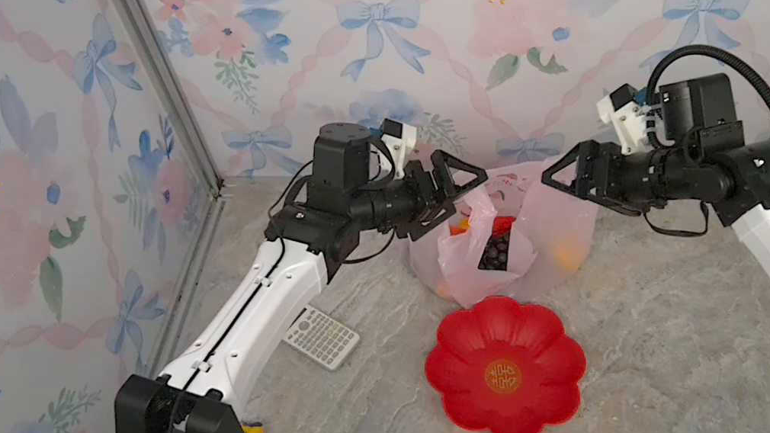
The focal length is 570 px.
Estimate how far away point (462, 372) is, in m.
0.955
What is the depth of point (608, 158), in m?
0.648
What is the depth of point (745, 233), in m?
0.527
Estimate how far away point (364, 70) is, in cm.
108.1
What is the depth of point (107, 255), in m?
0.906
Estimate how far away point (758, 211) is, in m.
0.506
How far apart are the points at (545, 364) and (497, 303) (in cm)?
13.2
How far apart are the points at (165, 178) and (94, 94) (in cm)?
23.9
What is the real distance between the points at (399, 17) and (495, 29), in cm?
17.3
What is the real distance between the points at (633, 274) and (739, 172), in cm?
60.7
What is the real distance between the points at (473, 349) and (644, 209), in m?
0.416
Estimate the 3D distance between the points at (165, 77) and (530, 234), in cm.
72.2
